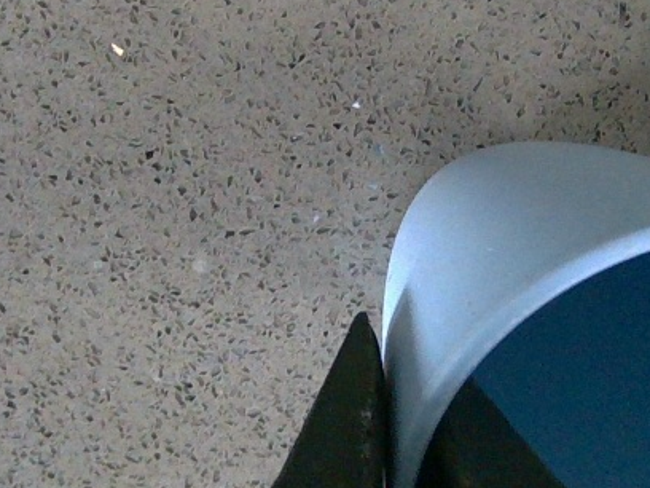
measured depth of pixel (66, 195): 7.3 in
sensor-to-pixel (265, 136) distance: 7.3 in
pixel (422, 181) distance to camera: 7.4 in
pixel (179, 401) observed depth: 7.7 in
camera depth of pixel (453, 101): 7.3 in
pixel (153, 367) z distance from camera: 7.6 in
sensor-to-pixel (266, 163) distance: 7.3 in
